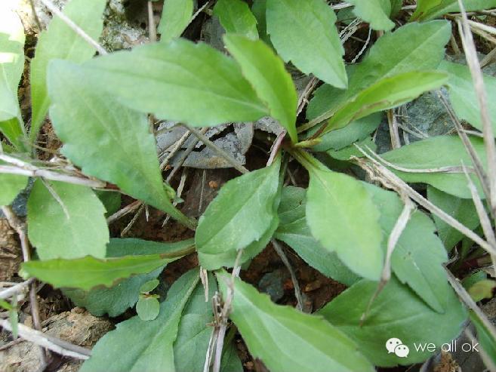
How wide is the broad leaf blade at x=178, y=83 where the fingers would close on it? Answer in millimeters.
About 23 millimeters.

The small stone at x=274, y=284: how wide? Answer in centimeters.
About 0.9 centimeters.

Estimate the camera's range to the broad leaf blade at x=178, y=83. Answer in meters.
About 0.204 meters.

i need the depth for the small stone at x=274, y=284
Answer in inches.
About 9.8 inches.

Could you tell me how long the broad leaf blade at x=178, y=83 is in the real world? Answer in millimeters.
About 53 millimeters.

